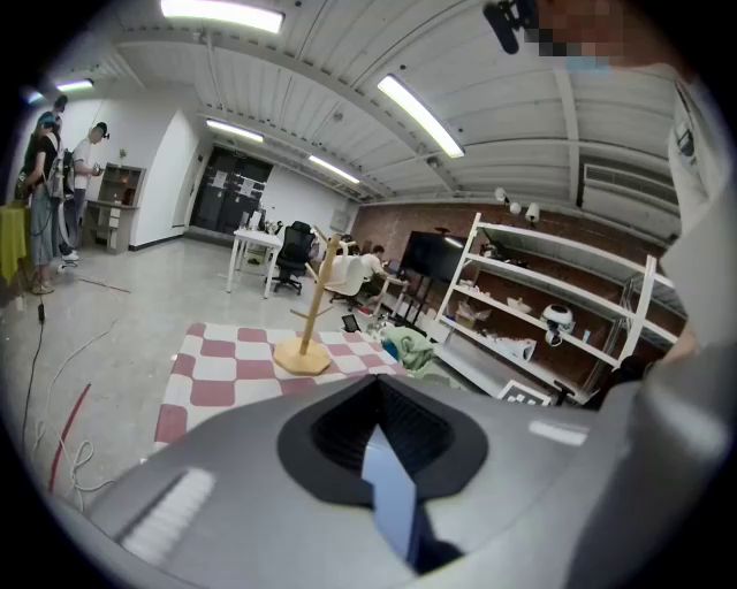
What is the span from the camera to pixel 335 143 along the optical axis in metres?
2.686

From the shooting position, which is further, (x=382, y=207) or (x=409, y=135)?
(x=382, y=207)

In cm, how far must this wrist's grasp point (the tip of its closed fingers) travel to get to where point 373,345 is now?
56.4

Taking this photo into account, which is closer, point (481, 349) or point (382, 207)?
point (481, 349)

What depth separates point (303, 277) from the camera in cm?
371.3

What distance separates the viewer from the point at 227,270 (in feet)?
7.946

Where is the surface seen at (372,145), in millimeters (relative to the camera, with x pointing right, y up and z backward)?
(38, 2579, -2494)

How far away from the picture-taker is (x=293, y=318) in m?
1.938

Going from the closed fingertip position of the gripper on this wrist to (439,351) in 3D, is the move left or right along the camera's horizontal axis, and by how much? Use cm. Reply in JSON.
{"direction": "right", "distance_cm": 86.0}

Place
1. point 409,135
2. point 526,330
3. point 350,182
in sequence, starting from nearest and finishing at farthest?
point 526,330 < point 409,135 < point 350,182

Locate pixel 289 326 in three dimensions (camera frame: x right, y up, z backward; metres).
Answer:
(-0.870, -0.364, -1.751)

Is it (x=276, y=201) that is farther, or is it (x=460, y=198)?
(x=276, y=201)

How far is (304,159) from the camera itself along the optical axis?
3414 millimetres

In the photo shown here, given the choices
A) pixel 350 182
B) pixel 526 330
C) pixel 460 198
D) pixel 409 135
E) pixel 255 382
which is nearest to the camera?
pixel 255 382

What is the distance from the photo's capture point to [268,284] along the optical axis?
80.55 inches

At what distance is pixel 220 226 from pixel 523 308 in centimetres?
652.1

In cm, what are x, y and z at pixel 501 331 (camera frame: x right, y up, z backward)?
(174.0, -52.6, -195.2)

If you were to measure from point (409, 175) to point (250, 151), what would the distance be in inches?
156.12

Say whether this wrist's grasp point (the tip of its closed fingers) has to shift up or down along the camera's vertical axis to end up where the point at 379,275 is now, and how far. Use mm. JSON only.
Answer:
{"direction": "up", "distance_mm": 341}

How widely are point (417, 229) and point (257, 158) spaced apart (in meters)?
4.803

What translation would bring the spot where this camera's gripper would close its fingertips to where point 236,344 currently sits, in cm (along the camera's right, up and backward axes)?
(-34.7, -7.9, -25.6)

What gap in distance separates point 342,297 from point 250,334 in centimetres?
266.2

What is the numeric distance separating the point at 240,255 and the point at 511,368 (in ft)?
14.837

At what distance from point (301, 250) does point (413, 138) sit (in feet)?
8.208

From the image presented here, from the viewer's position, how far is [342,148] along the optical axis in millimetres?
2843

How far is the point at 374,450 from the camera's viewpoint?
0.837ft

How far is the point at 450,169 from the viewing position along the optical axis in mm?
2403
